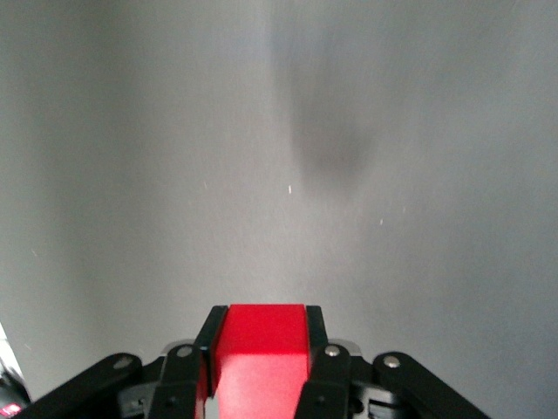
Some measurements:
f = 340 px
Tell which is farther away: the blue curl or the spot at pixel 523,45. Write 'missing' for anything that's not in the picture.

missing

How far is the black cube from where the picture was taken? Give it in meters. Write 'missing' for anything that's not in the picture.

missing

